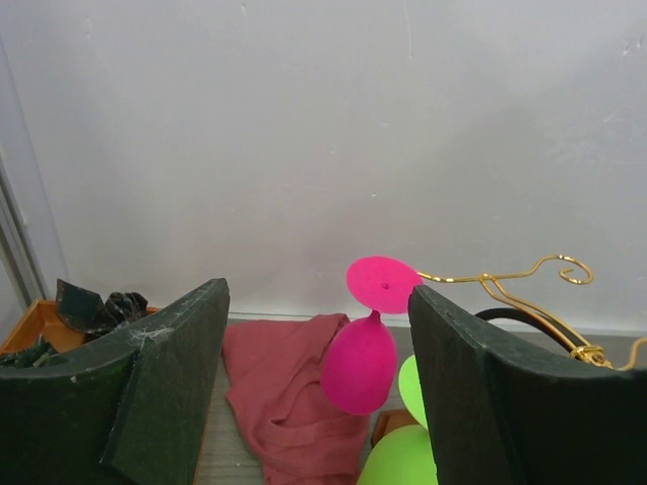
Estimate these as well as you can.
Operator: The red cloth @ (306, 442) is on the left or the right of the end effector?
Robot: Left.
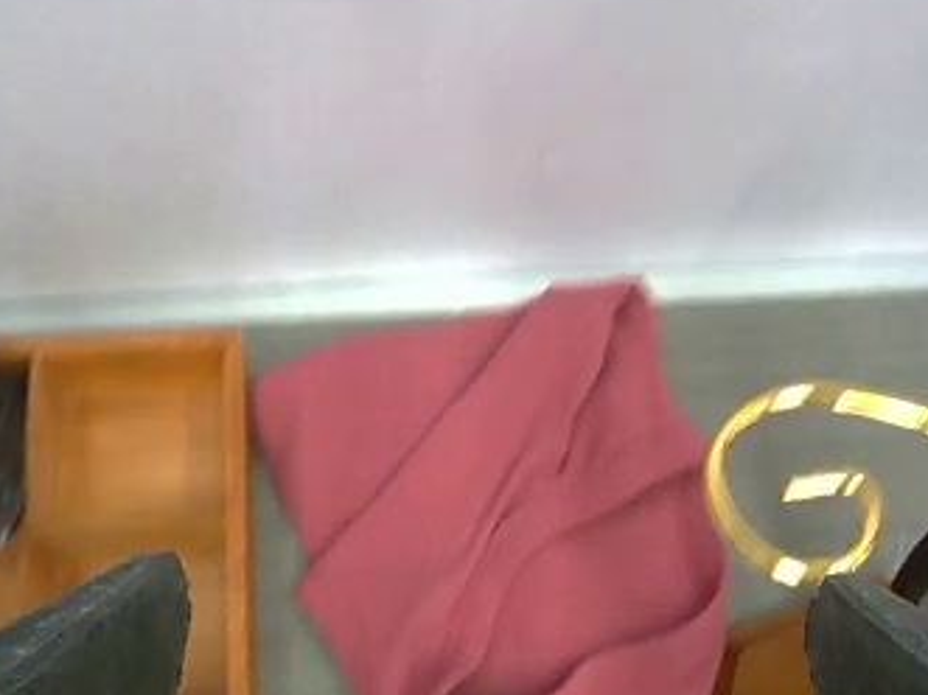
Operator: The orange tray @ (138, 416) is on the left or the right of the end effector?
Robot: Left.
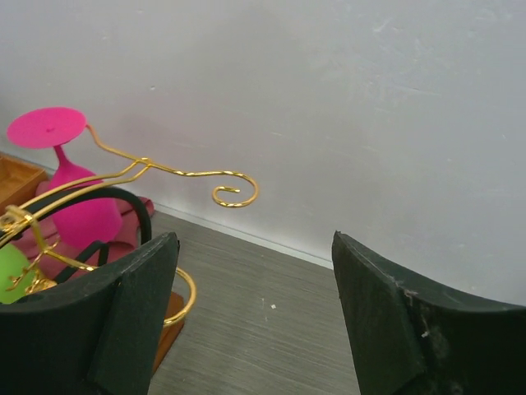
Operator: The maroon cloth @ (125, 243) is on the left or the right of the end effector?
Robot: Left.
